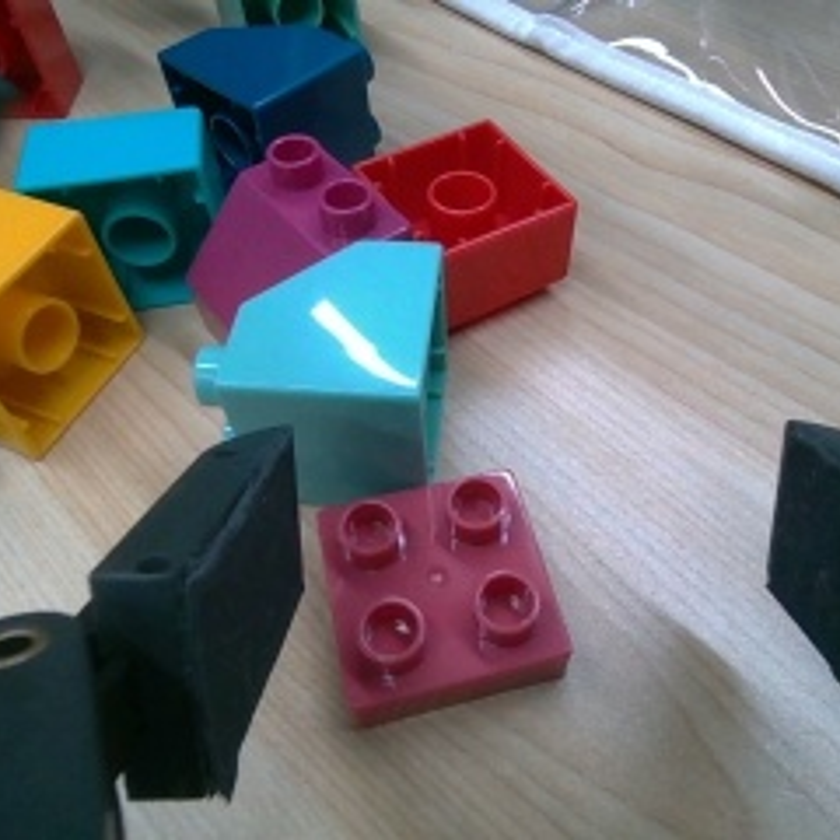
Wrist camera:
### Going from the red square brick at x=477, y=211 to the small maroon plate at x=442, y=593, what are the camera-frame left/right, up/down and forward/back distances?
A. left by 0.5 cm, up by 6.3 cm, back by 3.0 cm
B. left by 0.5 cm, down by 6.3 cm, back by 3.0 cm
B

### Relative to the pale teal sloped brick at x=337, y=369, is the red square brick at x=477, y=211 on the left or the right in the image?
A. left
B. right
B

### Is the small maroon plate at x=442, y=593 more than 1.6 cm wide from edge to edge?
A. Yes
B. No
A

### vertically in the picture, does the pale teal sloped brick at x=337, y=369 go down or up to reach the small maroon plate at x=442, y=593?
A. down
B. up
A

